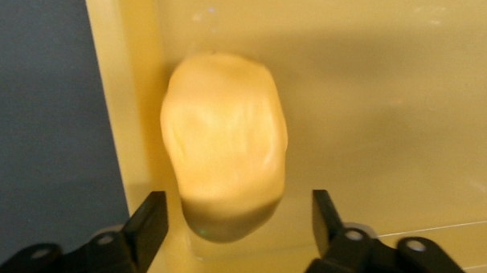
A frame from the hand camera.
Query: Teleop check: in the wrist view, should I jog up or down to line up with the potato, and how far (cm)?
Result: up 3.8 cm
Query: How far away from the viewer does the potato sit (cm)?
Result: 14.7 cm
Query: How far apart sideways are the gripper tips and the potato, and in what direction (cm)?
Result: left 0.5 cm
